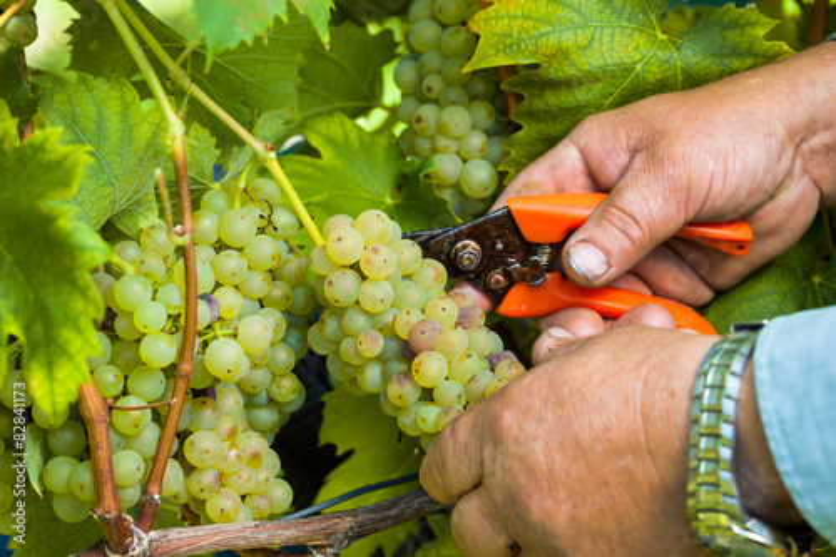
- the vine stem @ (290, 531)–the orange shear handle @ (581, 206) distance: 25.4 cm
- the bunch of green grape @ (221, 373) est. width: 10.5 cm
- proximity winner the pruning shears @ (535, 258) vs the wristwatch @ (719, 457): the wristwatch
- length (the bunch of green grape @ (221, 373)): 17.3 cm
